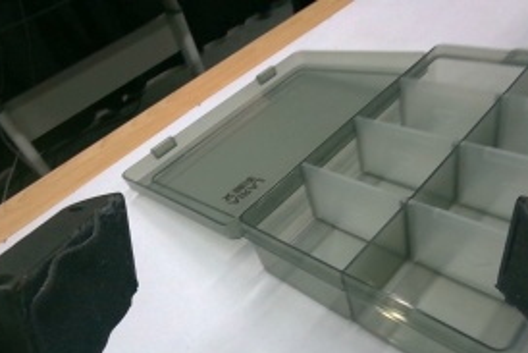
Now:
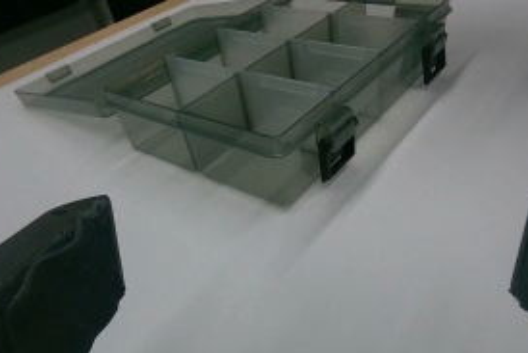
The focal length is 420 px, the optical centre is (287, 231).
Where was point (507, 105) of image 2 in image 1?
out of view
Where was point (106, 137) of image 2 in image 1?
[231, 249]
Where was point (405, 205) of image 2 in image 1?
out of view
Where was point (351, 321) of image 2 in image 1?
out of view
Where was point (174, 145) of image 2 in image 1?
[325, 291]
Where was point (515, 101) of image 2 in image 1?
out of view
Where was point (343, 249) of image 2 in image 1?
out of view
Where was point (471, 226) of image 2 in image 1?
out of view
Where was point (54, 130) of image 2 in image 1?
[171, 233]
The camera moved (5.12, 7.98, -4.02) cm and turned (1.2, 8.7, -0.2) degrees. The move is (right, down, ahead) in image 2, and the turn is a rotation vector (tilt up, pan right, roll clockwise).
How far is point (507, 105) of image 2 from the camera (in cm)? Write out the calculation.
In image 1: out of view, so can't triangulate
Estimated depth ≈ 25.6 cm
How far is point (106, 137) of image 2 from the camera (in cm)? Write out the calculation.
In image 1: (231, 249)
Lens distortion: small
Without the rotation = (231, 249) rotated by (-1.2, -8.7, 0.2) degrees = (164, 258)
Parallax in y = 258 − 137 = 121 px
Pixels from centre = 258 − 231 = 27 px
Depth = (focal length × move down − pixels from centre × move ahead) ÷ parallax = (420 × 7.98 − 27 × (-4.02)) ÷ 121 = (3351.6 − (-108.54)) ÷ 121 = 3460.14 ÷ 121 = 28.6 cm
